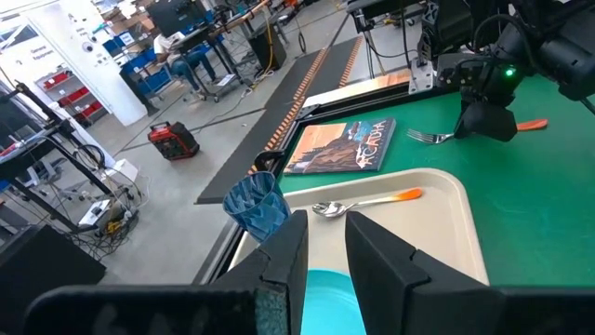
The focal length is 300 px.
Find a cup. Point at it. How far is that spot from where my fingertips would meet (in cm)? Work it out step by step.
Where the fingertips would meet: at (328, 222), depth: about 11.0 cm
Cup: at (255, 219), depth: about 48.0 cm
Ahead = object depth - fingertip depth = 48.0 - 11.0 = 37.0 cm
Right of the fingertips: about -8.2 cm
Down from the fingertips: about 5.9 cm
Straight-line distance = sqrt(ahead^2 + right^2 + down^2) = sqrt(37.0^2 + (-8.2)^2 + 5.9^2) = 38.4 cm
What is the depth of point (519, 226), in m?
0.409
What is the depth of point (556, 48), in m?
0.349
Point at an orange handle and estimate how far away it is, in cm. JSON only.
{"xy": [534, 125], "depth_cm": 54.8}
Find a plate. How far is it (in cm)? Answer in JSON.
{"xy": [331, 316], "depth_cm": 39.0}
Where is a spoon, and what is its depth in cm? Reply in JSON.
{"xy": [331, 209], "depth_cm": 56.2}
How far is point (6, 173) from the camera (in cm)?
239.7
